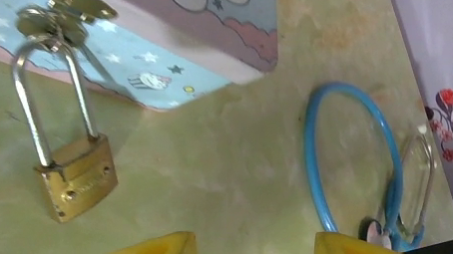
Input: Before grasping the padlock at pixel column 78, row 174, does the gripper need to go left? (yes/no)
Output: yes
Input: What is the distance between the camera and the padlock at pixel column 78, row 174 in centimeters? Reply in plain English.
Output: I'd estimate 15cm.
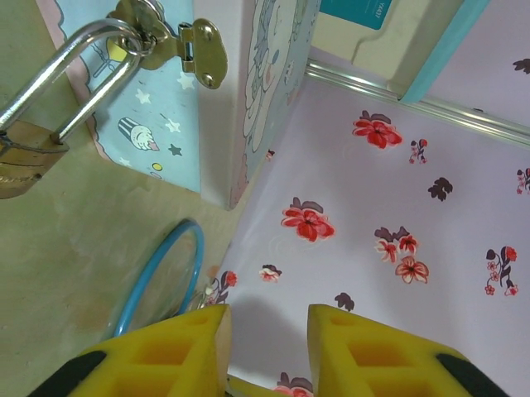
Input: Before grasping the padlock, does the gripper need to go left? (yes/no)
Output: yes
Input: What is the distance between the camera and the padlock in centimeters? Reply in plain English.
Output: I'd estimate 10cm.
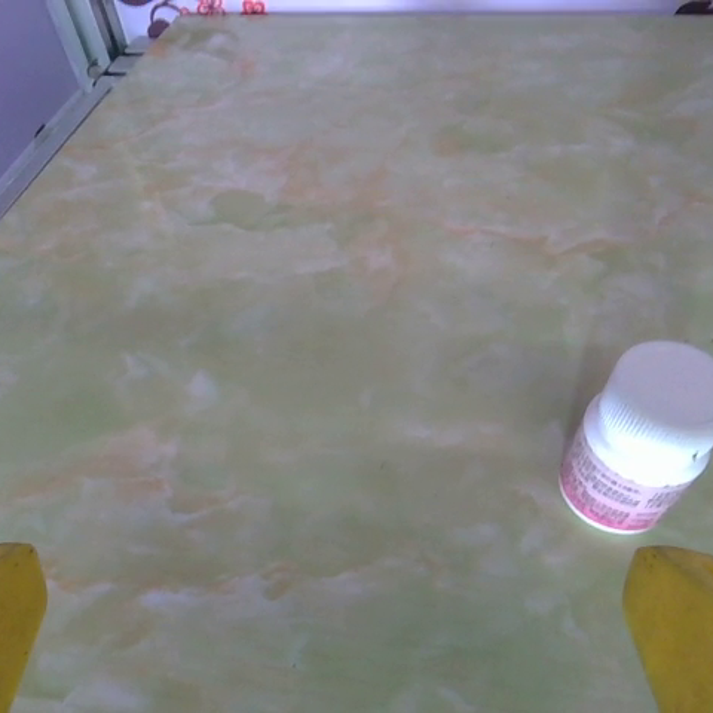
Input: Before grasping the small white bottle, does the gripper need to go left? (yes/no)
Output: no
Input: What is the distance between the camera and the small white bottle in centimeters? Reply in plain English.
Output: I'd estimate 12cm.
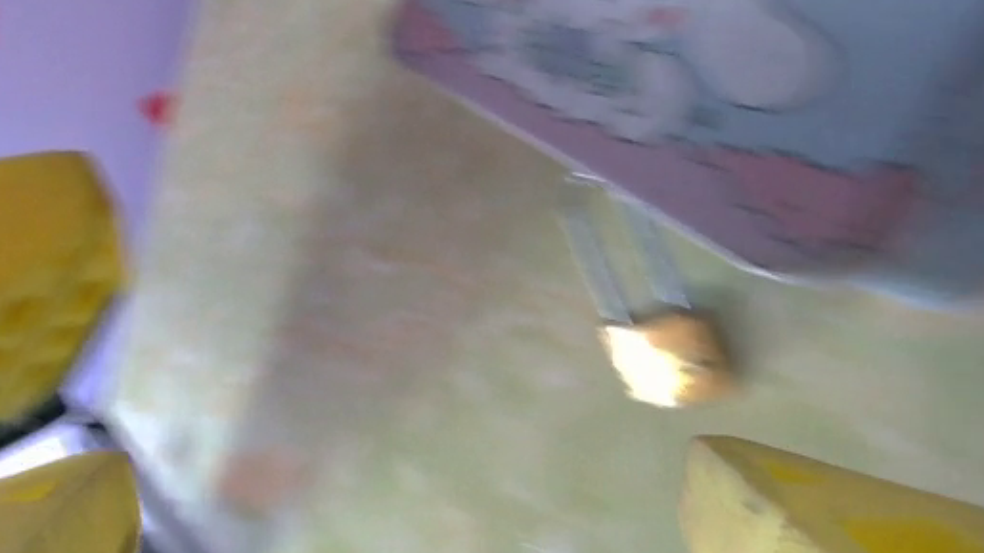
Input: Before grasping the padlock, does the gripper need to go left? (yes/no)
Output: no
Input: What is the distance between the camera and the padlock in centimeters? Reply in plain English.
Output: I'd estimate 21cm.
